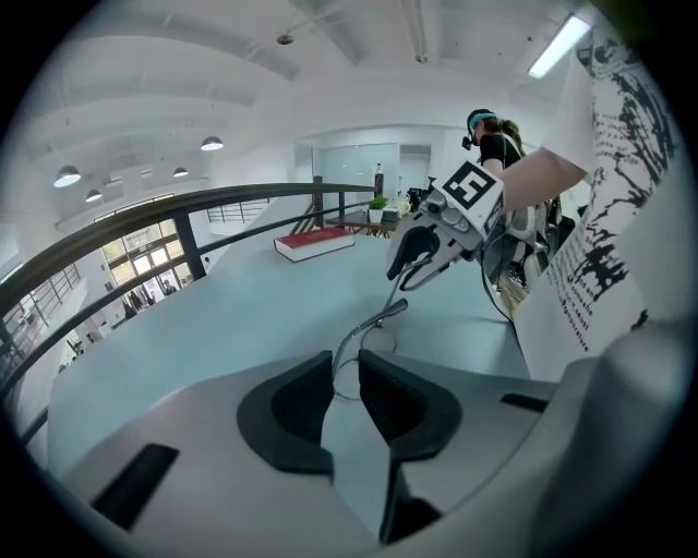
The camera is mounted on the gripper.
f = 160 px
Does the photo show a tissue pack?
no
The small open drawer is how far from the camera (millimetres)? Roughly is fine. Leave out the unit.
no small open drawer visible
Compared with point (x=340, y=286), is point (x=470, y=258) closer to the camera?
yes
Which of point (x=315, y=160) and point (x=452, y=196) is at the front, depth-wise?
point (x=452, y=196)
